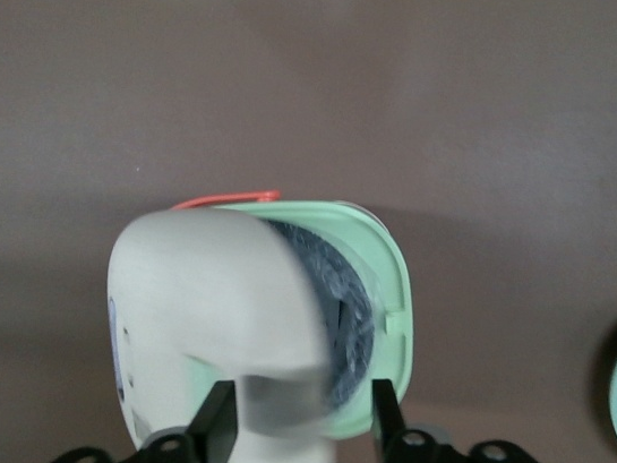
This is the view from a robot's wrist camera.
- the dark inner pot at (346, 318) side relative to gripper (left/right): right
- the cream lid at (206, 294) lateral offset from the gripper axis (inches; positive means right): -1.5
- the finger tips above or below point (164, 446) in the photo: above
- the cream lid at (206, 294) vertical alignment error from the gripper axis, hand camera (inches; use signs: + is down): -1.2
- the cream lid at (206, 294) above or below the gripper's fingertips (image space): above
